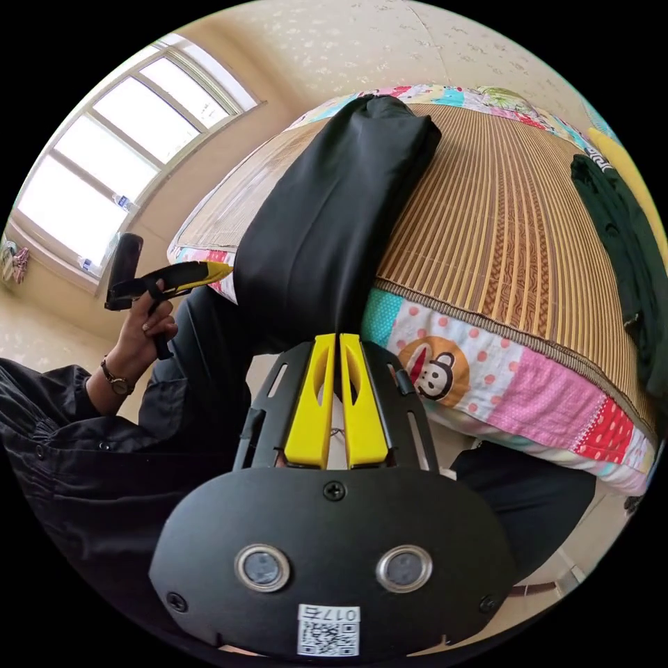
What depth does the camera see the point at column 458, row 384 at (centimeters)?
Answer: 13.6 centimetres
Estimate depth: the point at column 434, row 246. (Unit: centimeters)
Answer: 16.2 centimetres
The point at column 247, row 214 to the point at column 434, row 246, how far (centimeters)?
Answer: 38.3 centimetres
